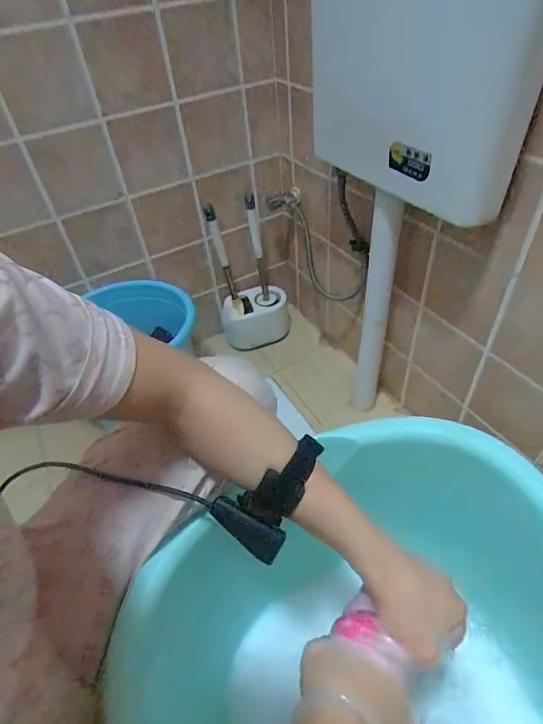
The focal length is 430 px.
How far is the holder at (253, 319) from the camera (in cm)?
120.6
